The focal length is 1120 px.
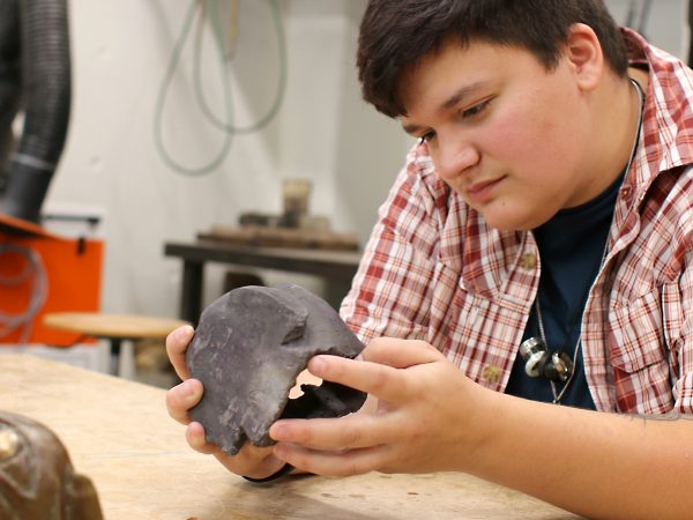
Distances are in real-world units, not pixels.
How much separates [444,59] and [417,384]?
0.43 metres

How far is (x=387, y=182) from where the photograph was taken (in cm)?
566

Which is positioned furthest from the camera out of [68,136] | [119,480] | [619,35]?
[68,136]

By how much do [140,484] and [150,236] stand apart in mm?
4309

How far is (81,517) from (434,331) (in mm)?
932

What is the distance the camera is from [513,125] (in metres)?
1.34

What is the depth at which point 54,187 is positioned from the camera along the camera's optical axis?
201 inches

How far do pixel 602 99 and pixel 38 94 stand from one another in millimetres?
3238

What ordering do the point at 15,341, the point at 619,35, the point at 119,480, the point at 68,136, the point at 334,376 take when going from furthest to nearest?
the point at 68,136 → the point at 15,341 → the point at 619,35 → the point at 119,480 → the point at 334,376

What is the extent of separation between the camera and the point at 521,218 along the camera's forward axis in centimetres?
144

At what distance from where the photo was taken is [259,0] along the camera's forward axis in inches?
232

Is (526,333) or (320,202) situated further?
(320,202)

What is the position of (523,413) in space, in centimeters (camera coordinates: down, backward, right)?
(16, -117, 18)

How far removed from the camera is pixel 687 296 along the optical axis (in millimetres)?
1367

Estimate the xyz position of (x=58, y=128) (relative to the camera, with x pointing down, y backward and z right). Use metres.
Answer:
(-0.51, -4.32, -1.12)

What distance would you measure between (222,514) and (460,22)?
0.62m

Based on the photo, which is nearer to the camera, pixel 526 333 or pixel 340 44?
pixel 526 333

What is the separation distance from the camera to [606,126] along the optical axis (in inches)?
57.7

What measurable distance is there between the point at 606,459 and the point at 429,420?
0.76 feet

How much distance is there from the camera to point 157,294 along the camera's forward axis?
5.51 meters

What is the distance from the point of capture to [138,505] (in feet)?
3.86

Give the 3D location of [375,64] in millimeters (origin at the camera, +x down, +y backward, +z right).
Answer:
(-235, -1345, 35)
